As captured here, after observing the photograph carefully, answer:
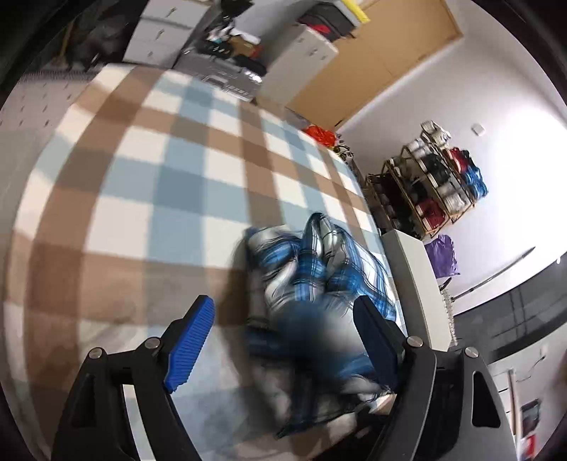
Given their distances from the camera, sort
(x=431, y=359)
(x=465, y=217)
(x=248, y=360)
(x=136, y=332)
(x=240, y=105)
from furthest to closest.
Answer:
(x=465, y=217) → (x=240, y=105) → (x=248, y=360) → (x=136, y=332) → (x=431, y=359)

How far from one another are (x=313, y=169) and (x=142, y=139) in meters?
0.341

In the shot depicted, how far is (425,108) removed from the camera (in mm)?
1339

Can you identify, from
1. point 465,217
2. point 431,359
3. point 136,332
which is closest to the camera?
point 431,359

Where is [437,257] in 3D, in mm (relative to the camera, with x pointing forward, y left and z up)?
(1148, -971, -85)

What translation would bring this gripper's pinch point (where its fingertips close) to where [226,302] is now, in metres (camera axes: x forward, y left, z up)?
(0.057, 0.052, -0.017)

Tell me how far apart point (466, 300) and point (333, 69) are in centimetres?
202.3

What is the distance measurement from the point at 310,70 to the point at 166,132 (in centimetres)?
125.0

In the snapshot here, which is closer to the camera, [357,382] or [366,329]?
[366,329]

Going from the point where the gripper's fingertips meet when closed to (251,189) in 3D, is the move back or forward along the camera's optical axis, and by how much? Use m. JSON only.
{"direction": "forward", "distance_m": 0.150}

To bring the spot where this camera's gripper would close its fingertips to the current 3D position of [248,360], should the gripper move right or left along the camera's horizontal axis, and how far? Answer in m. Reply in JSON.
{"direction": "left", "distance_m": 0.031}

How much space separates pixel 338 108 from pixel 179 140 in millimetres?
2072

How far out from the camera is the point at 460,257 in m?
1.129

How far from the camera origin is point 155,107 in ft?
0.738

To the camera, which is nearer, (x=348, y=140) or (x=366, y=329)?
(x=366, y=329)

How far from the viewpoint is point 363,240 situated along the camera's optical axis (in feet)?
1.469

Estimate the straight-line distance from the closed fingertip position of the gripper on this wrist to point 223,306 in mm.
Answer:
78

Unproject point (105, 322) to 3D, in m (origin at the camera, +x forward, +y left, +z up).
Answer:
(0.111, 0.129, -0.057)

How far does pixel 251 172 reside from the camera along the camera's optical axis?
29.8cm

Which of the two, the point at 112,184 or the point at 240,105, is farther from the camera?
the point at 240,105

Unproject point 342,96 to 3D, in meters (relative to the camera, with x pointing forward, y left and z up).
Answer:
(1.670, -0.542, 1.381)

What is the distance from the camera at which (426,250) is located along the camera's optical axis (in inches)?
48.01

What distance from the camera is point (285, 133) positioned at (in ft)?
1.490

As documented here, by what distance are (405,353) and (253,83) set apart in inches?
46.03

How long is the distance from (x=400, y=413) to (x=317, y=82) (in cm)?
206.0

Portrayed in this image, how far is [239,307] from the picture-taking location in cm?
19.3

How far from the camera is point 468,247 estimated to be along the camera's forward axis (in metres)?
1.094
